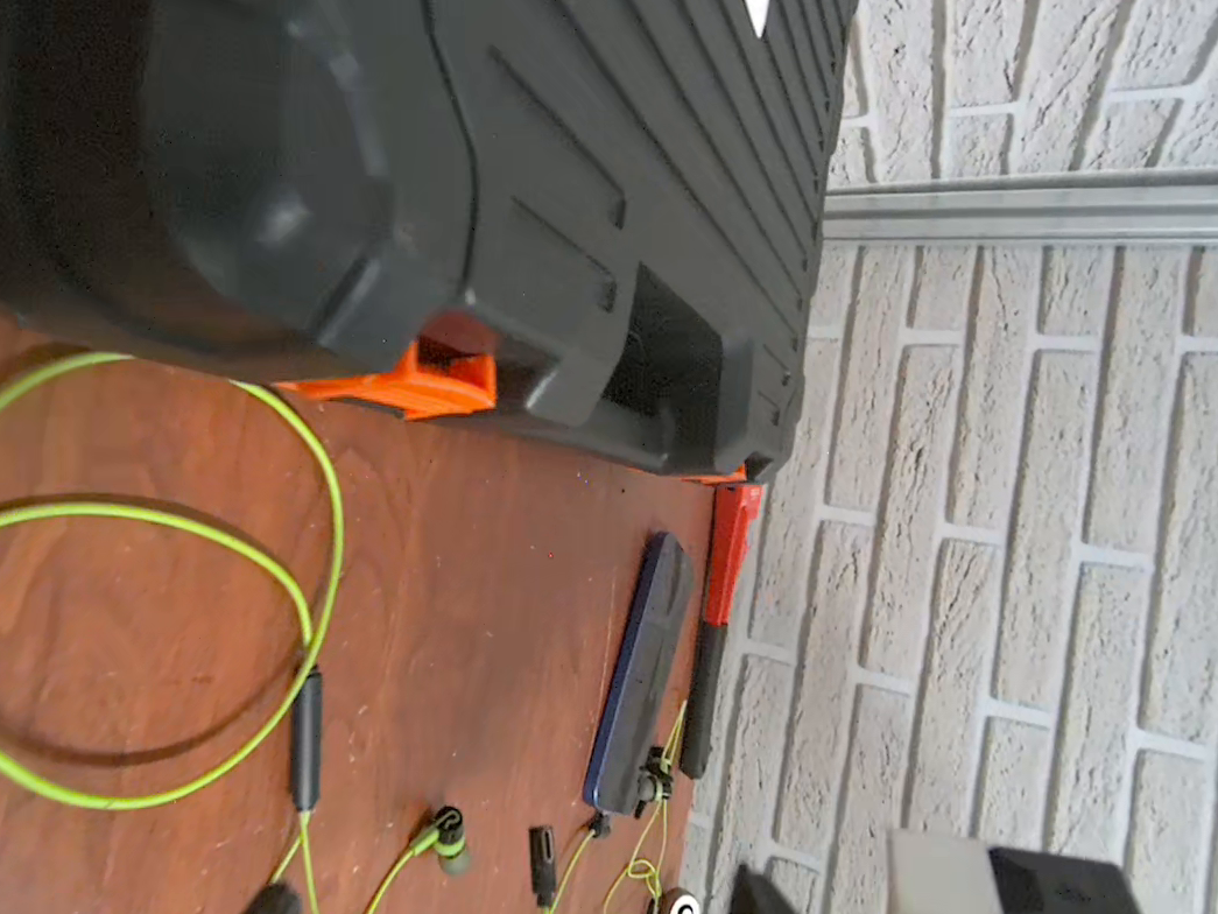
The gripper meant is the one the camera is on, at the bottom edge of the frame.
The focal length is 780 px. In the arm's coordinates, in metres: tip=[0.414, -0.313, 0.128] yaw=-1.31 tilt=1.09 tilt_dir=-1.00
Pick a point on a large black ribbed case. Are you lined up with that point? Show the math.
Large black ribbed case: pixel (452, 39)
Where the gripper would land if lowered vertically: (13, 689)
Offset right in the image ≈ 0.030 m
Offset up in the image ≈ 0.102 m
Image right, in the arm's axes = (cos(yaw), sin(yaw)) = (cos(-1.31), sin(-1.31)) = (0.258, -0.966)
Image up, in the arm's axes = (-sin(yaw), cos(yaw)) = (0.966, 0.258)
Move = offset right × image right + offset up × image up = 0.030 × (0.258, -0.966) + 0.102 × (0.966, 0.258) = (0.106, -0.003) m
Goal = tip + move = (0.414, -0.313) + (0.106, -0.003) = (0.520, -0.316) m
Length of the move = √(0.106² + (-0.003)²) = 0.106 m
Lined up (within 0.02 m)? 0.106 ≥ 0.02, so no
